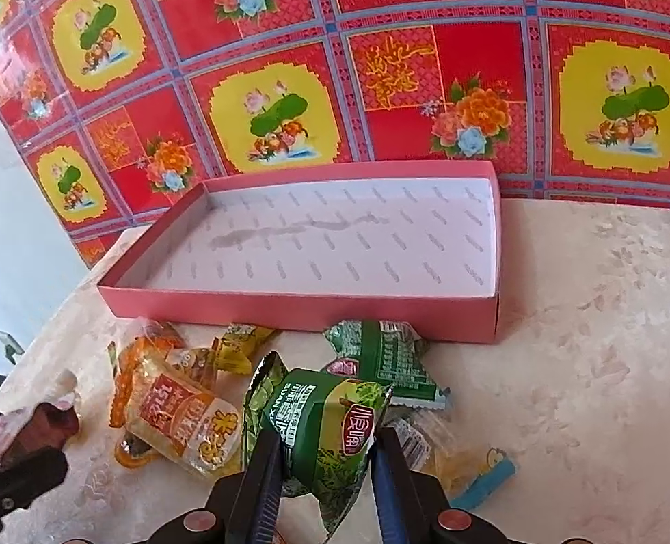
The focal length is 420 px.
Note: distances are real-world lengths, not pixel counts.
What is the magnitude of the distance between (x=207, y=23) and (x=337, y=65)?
0.379ft

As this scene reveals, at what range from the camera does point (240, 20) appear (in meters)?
0.289

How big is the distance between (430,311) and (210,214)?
0.275 meters

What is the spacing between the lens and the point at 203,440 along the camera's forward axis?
170 mm

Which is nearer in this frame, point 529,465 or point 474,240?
point 529,465

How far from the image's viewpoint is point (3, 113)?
1.254ft

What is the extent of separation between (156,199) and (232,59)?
19.0 cm

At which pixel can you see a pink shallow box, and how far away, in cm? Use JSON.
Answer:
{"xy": [302, 311], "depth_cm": 22.8}

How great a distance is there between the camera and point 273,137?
357mm

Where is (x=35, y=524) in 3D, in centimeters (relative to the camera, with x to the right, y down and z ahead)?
(-18.5, 14.6, 17.3)

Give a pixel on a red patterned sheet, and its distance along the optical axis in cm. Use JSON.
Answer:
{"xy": [398, 44], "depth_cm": 27.9}

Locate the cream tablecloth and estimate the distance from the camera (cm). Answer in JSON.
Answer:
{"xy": [636, 421], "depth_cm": 15.1}

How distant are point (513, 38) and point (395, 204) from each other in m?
0.167

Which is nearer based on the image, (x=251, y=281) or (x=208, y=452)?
(x=208, y=452)

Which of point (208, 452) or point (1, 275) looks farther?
point (1, 275)

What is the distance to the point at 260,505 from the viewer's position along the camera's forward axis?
7.8 centimetres

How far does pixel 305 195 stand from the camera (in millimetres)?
380

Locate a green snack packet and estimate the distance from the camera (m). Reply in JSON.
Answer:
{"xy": [329, 421], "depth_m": 0.103}

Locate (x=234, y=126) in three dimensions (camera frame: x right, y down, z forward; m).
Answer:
(-0.089, -0.134, 0.357)

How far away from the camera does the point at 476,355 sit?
0.209 meters

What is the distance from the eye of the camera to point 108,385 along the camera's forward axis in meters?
0.256
